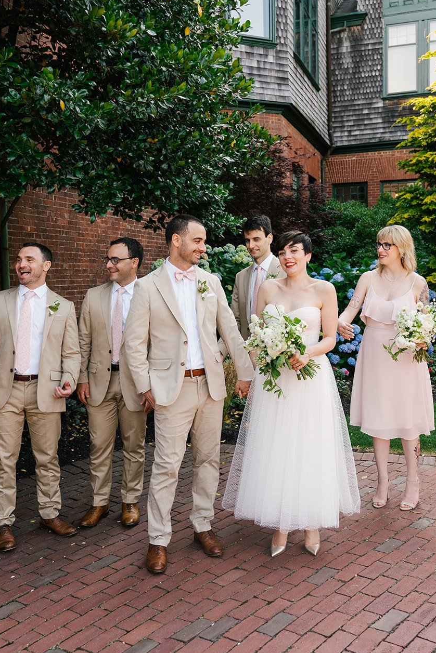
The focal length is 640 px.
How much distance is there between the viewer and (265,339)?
403 cm

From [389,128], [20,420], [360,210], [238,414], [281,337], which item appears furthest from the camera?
[389,128]

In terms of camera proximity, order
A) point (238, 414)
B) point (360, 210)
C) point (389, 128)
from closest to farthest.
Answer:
1. point (238, 414)
2. point (360, 210)
3. point (389, 128)

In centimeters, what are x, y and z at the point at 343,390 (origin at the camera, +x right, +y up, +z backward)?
(179, -92, -904)

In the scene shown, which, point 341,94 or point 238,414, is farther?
point 341,94

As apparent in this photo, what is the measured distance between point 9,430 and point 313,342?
2292mm

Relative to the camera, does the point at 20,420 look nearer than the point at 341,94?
Yes

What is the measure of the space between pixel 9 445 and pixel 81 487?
144cm

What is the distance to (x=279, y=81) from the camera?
43.7 feet

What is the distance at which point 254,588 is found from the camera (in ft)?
12.9

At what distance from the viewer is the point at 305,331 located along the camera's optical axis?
424 centimetres

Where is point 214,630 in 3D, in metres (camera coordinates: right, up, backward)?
(-0.02, -1.67, -3.47)

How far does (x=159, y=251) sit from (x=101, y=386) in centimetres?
796

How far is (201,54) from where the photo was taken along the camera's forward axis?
5487 mm

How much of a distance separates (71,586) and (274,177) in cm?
861

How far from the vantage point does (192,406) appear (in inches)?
170

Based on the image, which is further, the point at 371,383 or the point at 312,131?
the point at 312,131

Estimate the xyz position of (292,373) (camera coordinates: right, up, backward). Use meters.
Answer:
(0.51, -0.32, -4.32)

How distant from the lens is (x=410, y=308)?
518 cm

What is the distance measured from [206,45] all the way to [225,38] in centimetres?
38

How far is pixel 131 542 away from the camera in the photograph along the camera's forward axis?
184 inches

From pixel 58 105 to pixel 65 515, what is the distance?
3232 mm

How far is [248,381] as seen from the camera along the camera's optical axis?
4.49 metres
